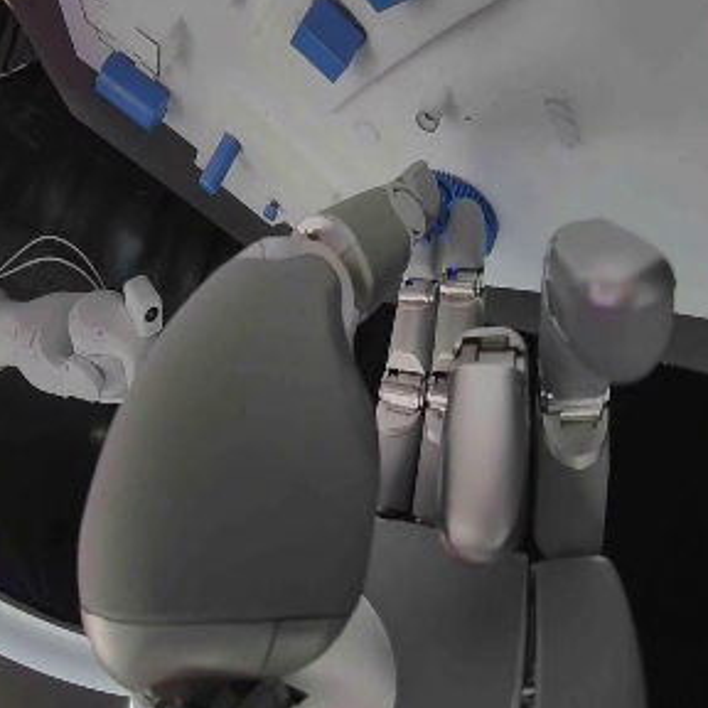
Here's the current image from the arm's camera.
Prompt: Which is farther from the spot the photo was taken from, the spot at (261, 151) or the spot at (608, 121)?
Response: The spot at (261, 151)

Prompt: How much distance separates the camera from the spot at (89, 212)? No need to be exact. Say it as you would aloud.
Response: Eight hundred fifteen millimetres

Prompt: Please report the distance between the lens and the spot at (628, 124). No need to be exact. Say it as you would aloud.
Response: Seventy-nine millimetres

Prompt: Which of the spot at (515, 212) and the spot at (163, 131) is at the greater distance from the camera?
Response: The spot at (163, 131)

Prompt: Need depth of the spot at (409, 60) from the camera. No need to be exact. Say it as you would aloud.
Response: One hundred eleven millimetres

